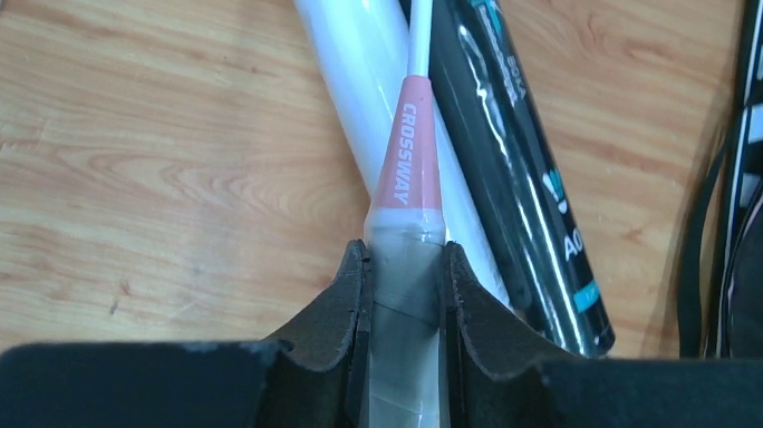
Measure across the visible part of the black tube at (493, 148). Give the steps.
Physical size ≈ 5.9 cm
Opposite edges: (460, 160), (542, 131)
Apparent size = √((542 - 460)² + (160 - 131)²) = 87 px
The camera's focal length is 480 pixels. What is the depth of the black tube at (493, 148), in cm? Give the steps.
Depth = focal length × physical size / apparent size = 480 × 5.9 / 87 = 32.6 cm
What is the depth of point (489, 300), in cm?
9.7
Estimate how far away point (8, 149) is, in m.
0.295
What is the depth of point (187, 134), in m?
0.323
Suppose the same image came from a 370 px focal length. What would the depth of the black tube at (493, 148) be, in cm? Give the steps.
Depth = focal length × physical size / apparent size = 370 × 5.9 / 87 = 25.1 cm
